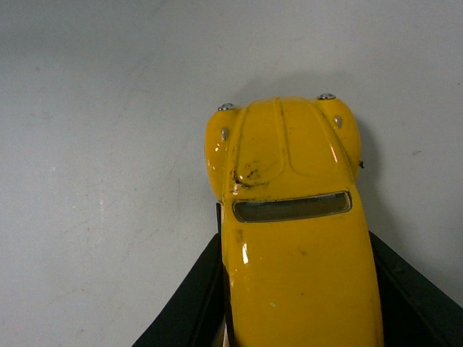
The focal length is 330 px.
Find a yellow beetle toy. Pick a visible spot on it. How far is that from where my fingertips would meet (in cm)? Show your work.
Where the fingertips would meet: at (278, 241), depth ~ 10.0 cm
Yellow beetle toy: at (289, 213), depth ~ 8.2 cm
Ahead = object depth - fingertip depth = 8.2 - 10.0 = -1.8 cm
Right of the fingertips ~ 0.1 cm
Down from the fingertips ~ -1.1 cm
Straight-line distance = sqrt(ahead**2 + right**2 + down**2) = sqrt((-1.8)**2 + 0.1**2 + (-1.1)**2) = 2.1 cm
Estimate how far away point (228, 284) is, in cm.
7.7
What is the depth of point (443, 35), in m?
0.122
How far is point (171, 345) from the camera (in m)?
0.060
